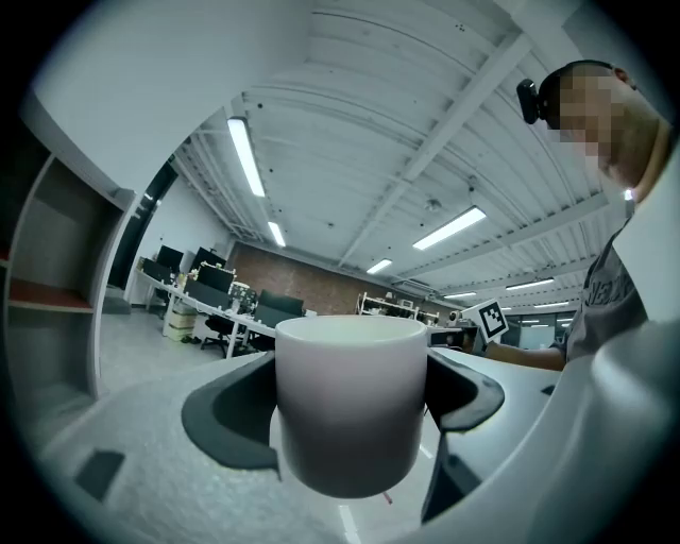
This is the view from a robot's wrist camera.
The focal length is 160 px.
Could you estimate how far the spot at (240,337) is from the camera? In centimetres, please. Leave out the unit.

282.6

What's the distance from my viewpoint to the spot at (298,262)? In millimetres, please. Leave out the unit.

4984

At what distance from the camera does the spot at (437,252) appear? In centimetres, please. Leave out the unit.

324.4

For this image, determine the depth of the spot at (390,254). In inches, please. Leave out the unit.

158.8

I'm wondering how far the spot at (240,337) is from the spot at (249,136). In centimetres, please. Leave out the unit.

335.9

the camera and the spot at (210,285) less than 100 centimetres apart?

No

